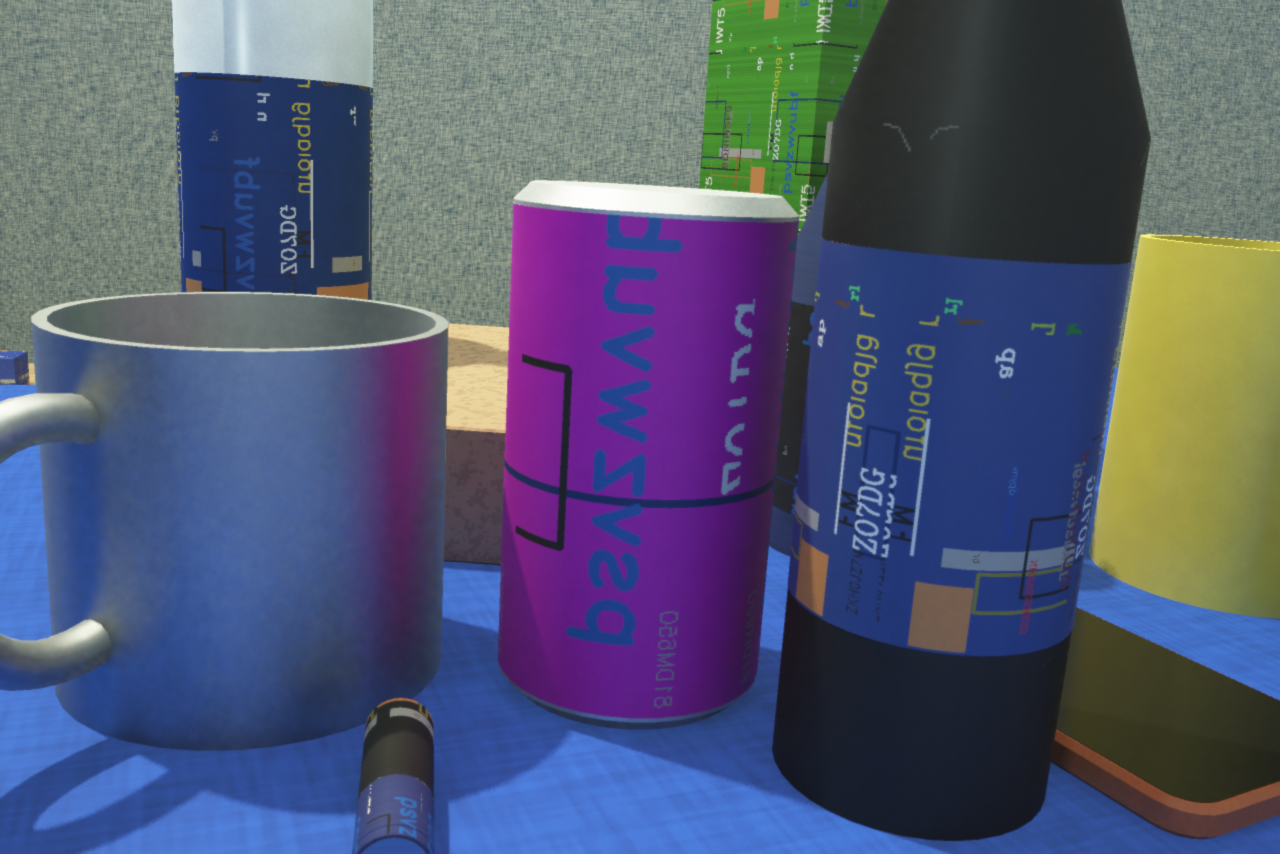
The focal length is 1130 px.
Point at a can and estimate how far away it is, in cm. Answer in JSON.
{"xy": [641, 446], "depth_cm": 24.1}
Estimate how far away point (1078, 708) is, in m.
0.267
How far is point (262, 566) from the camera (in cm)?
23.4
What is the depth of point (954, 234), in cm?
19.9
